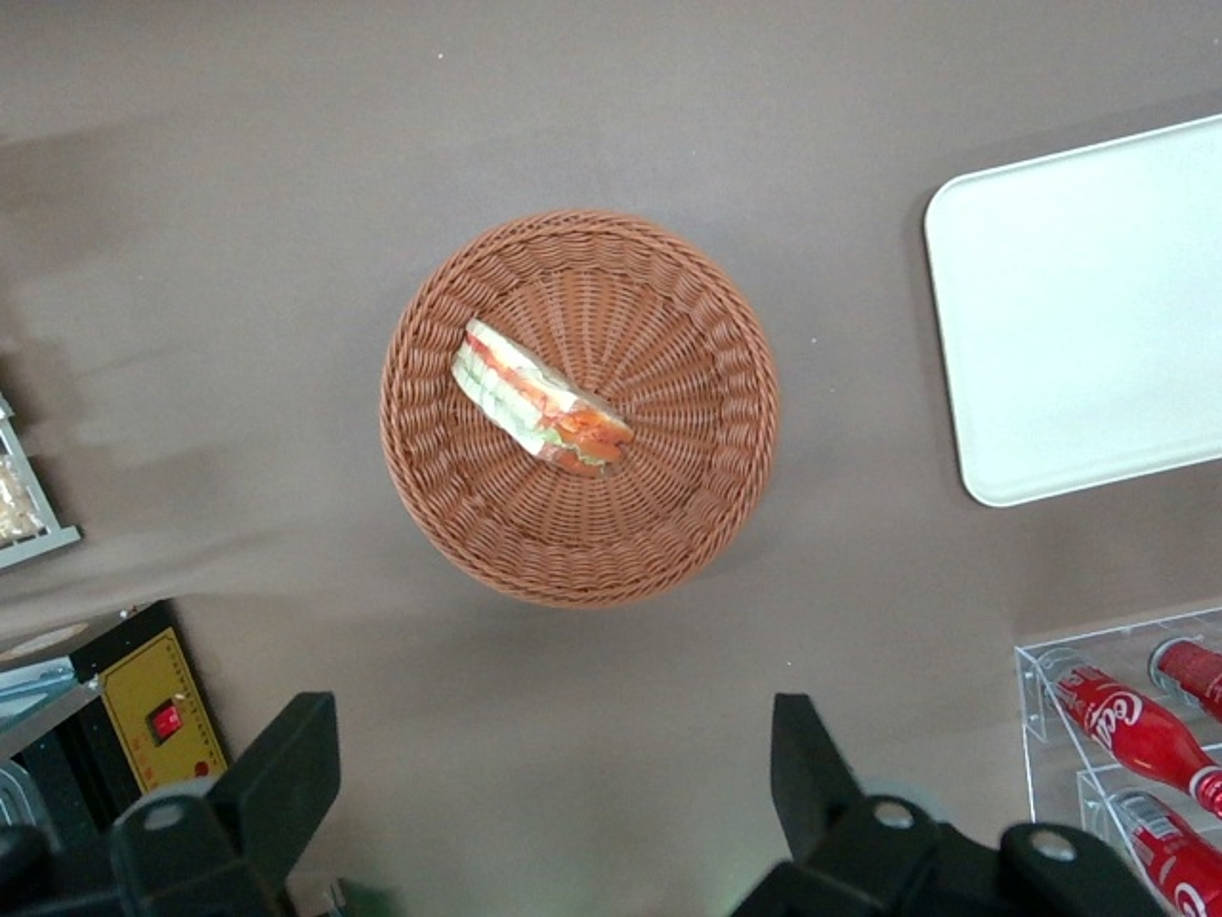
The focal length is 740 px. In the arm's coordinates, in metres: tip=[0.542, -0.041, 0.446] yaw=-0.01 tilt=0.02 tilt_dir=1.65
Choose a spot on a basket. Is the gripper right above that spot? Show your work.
Basket: at (436, 480)
Spot straight below the gripper: (597, 461)
Gap right in the image ≈ -0.125 m
Gap up in the image ≈ -0.017 m
Image right, in the arm's axes = (cos(yaw), sin(yaw)) = (cos(-0.01), sin(-0.01)) = (1.000, -0.010)
Image up, in the arm's axes = (-sin(yaw), cos(yaw)) = (0.010, 1.000)
Move = gap right × image right + gap up × image up = -0.125 × (1.000, -0.010) + (-0.017) × (0.010, 1.000) = (-0.125, -0.016) m
Goal = tip + move = (0.542, -0.041) + (-0.125, -0.016) = (0.417, -0.057) m
Length of the move = √((-0.125)² + (-0.016)²) = 0.126 m
Lined up (within 0.02 m)? 0.126 ≥ 0.02, so no
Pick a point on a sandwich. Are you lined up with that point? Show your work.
Sandwich: at (543, 400)
Spot straight below the gripper: (597, 461)
Gap right in the image ≈ -0.032 m
Gap up in the image ≈ 0.049 m
Image right, in the arm's axes = (cos(yaw), sin(yaw)) = (cos(-0.01), sin(-0.01)) = (1.000, -0.010)
Image up, in the arm's axes = (-sin(yaw), cos(yaw)) = (0.010, 1.000)
Move = gap right × image right + gap up × image up = -0.032 × (1.000, -0.010) + 0.049 × (0.010, 1.000) = (-0.032, 0.049) m
Goal = tip + move = (0.542, -0.041) + (-0.032, 0.049) = (0.510, 0.008) m
Length of the move = √((-0.032)² + 0.049²) = 0.059 m
Lined up (within 0.02 m)? 0.059 ≥ 0.02, so no
